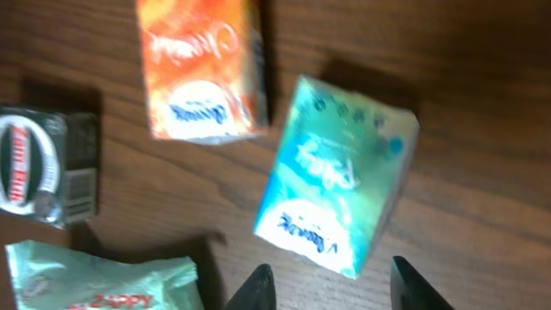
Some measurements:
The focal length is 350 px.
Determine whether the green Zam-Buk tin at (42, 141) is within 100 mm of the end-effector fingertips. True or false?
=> false
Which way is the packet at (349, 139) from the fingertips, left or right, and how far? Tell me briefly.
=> I'd say 10 mm right.
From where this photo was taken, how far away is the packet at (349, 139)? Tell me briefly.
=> Its depth is about 137 mm.
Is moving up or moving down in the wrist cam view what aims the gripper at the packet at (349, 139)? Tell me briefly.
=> Go up.
